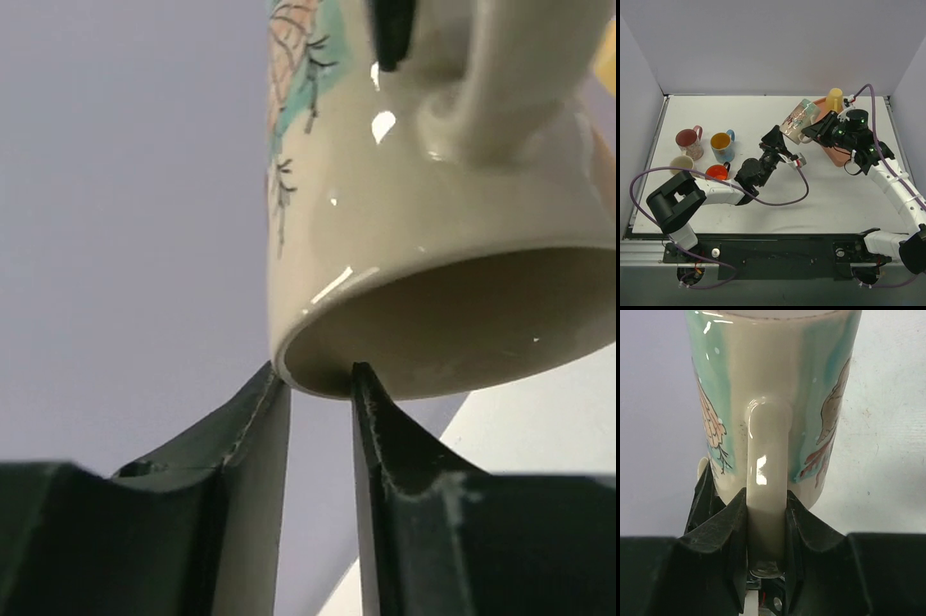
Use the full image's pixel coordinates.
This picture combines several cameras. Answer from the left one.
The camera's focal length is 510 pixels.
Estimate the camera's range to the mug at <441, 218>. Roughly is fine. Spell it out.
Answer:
three inches
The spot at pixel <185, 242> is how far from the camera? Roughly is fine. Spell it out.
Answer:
twenty-two inches
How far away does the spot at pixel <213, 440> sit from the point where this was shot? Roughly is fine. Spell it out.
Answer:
three inches
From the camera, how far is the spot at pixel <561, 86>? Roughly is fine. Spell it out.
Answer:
three inches
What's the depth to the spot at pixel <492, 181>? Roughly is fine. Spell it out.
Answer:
four inches
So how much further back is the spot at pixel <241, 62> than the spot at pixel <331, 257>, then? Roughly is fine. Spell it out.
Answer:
sixteen inches
